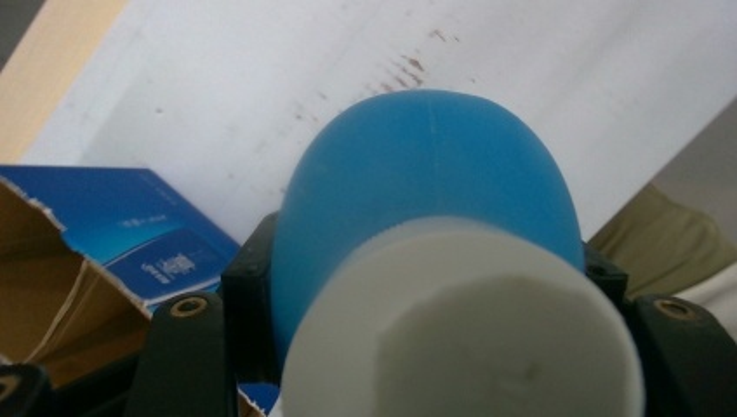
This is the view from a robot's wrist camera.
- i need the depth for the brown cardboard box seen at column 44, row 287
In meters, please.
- That's 0.315 m.
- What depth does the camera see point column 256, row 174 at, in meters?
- Estimated at 0.387 m.
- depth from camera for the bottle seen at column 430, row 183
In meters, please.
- It's about 0.081 m away.
